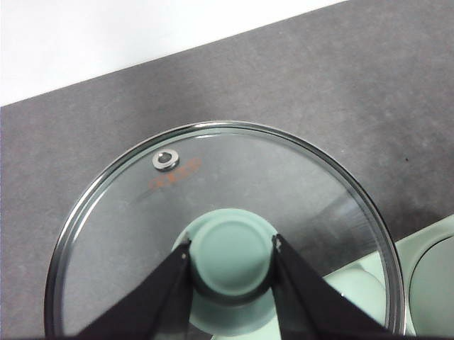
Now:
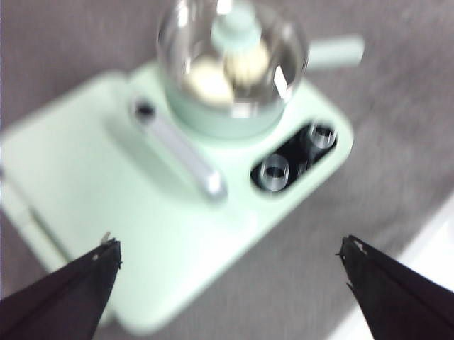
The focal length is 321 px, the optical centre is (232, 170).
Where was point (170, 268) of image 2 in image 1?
out of view
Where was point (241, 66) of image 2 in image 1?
out of view
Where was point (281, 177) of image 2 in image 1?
out of view
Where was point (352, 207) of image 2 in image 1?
out of view
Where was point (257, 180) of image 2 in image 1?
out of view
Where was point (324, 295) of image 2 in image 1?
out of view
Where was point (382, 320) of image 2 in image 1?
on the gripper
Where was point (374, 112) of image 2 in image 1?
out of view
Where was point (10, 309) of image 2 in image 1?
on the gripper
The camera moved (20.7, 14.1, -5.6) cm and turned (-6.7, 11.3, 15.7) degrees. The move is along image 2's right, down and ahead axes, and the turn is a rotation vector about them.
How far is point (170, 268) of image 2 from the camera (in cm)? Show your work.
In image 1: out of view, so can't triangulate
Depth by eye ≈ 30.4 cm
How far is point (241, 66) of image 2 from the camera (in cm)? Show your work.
In image 1: out of view, so can't triangulate
Depth by eye ≈ 33.6 cm
